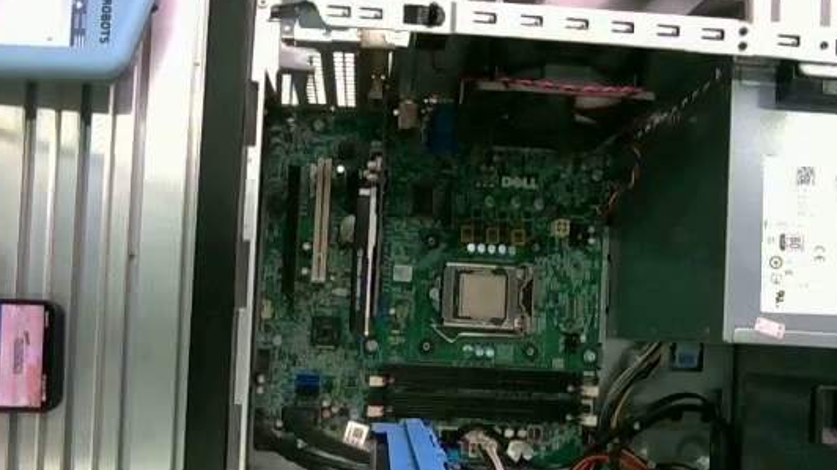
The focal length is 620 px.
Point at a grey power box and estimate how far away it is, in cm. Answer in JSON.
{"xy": [748, 238], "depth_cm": 30.8}
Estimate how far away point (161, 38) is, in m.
0.45
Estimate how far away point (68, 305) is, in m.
0.45
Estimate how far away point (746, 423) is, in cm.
44.1
